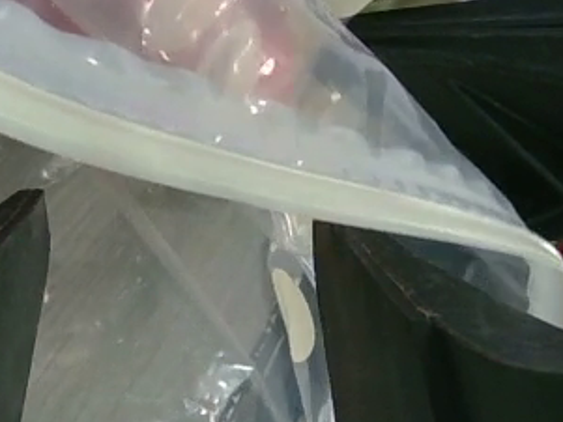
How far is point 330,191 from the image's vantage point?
103mm

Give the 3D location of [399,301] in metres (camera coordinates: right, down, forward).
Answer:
(0.014, 0.011, 0.095)

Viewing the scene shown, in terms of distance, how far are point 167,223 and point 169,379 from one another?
0.059 m

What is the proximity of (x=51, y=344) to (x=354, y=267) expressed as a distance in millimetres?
121

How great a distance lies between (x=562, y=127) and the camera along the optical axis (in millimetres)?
200

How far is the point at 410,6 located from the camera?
0.193 meters

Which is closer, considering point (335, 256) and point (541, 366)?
point (541, 366)

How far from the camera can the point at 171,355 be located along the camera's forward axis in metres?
0.277

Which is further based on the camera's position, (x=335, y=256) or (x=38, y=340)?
(x=38, y=340)

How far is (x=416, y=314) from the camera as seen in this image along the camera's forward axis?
9.0 centimetres

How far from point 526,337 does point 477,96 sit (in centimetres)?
12.1

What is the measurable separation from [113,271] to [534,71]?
0.135m

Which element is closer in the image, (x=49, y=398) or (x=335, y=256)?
(x=335, y=256)

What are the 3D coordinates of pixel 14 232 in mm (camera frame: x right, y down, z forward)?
(-44, 4, 117)

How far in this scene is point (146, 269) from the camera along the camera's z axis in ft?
0.828

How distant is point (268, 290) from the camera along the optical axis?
1.215 ft

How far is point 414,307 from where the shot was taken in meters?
0.093

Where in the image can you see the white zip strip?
[152,152]
